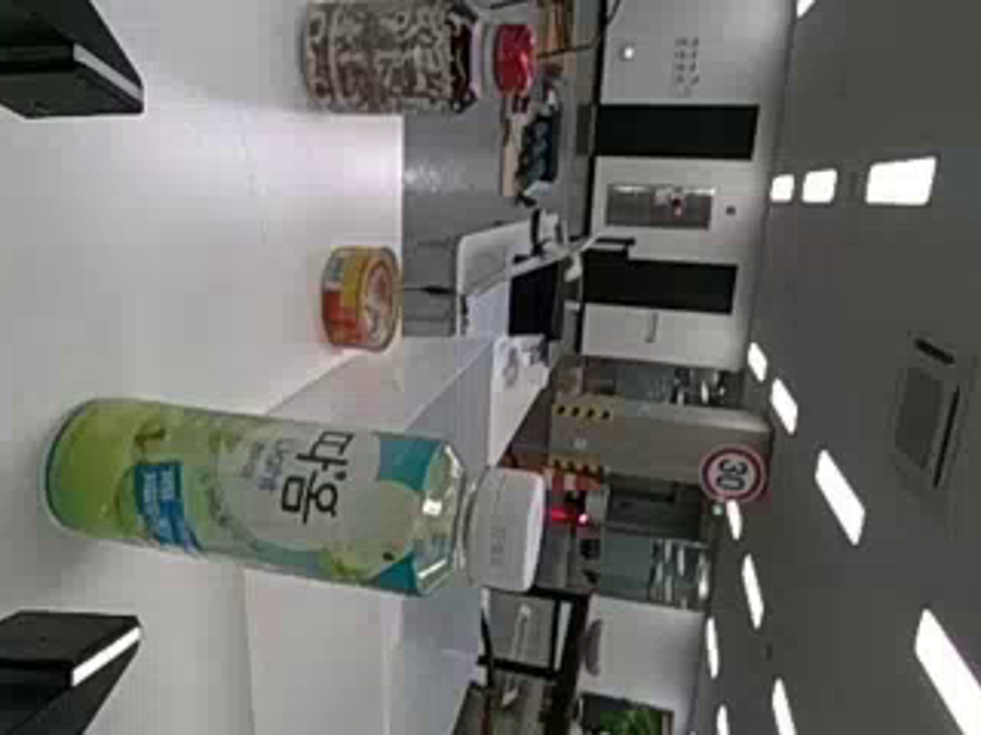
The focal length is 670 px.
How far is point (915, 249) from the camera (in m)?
4.214
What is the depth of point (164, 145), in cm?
28.8
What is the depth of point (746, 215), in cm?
858.1
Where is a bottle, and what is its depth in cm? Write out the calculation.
Location: (329, 503)
Opposite edges: (282, 570), (307, 425)
Size in pixels = sqrt((307 - 282)**2 + (570 - 425)**2) = 147 px
Physical size ~ 5.0 cm
Distance = focal length * physical size / size in pixels = 670 * 5.0 / 147 = 22.8 cm
